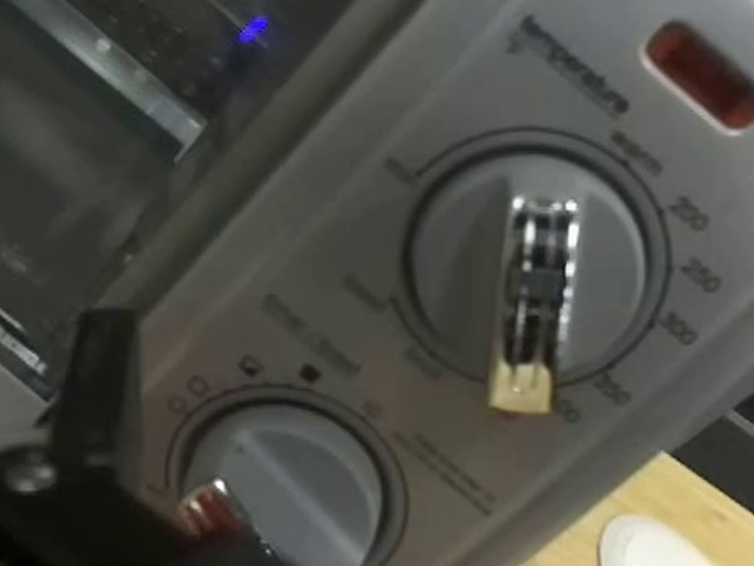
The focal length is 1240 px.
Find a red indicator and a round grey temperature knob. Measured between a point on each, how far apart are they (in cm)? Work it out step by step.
Red indicator: at (687, 58), depth ~ 18.5 cm
Round grey temperature knob: at (529, 264), depth ~ 18.7 cm
Difference in the image plane ~ 3.9 cm
Depth difference = 18.7 - 18.5 = 0.2 cm
Distance = sqrt(difference in the image plane**2 + depth difference**2) = sqrt(3.9**2 + 0.2**2) = 3.9 cm
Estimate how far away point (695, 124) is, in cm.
18.8
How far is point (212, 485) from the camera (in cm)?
21.0
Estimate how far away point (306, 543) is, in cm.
21.2
